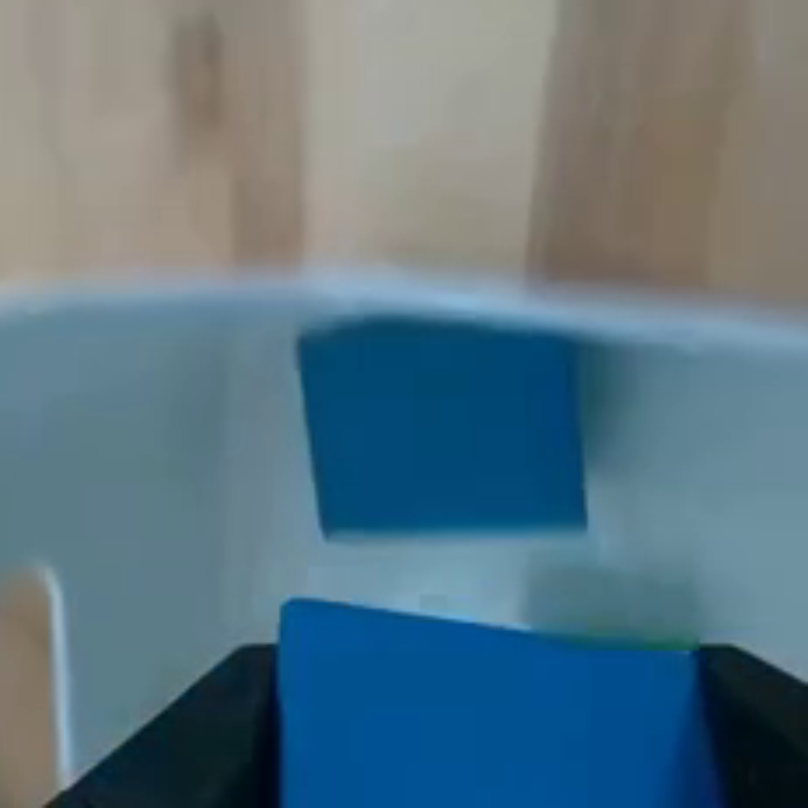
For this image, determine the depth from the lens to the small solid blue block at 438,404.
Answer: roughly 0.160 m
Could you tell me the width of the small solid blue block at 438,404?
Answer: roughly 0.038 m
